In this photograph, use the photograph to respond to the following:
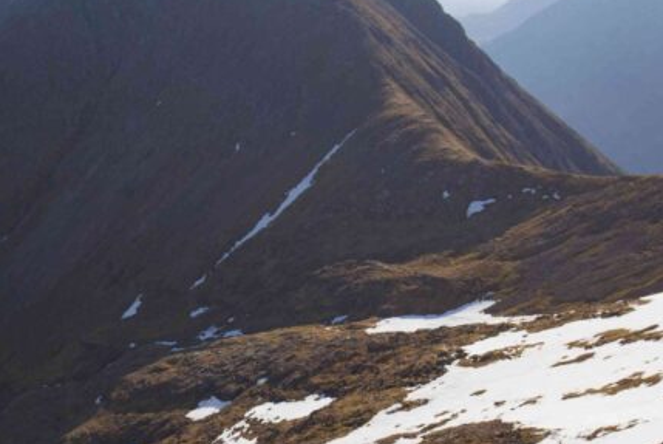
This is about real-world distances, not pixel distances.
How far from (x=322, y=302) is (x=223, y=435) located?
24229 millimetres

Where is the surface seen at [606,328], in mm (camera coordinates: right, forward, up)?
(16506, 50385, -6812)

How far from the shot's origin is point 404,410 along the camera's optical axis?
47516 mm

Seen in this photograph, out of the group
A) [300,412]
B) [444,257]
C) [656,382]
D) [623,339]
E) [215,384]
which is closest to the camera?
[656,382]

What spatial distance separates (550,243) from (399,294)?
15013 mm

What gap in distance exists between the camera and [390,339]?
64.3 m

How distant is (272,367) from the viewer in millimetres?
65395

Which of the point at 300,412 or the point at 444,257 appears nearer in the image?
the point at 300,412

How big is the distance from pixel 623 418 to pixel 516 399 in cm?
984

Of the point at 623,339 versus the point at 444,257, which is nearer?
the point at 623,339

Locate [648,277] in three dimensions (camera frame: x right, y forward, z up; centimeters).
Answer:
(2343, 6280, -452)

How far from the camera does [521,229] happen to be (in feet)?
270

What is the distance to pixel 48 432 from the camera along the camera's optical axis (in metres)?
70.7

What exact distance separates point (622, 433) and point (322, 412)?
26.3 metres

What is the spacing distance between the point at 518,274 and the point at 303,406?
26214 millimetres

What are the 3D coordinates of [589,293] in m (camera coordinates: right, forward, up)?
(19.58, 63.71, -5.83)

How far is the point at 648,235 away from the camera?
7113 centimetres

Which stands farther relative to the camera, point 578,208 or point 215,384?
point 578,208

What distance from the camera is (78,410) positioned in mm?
73014

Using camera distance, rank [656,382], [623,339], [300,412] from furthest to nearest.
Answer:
[300,412], [623,339], [656,382]

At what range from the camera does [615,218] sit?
3043 inches

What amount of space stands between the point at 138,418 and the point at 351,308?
76.9ft

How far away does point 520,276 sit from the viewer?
72.0 metres
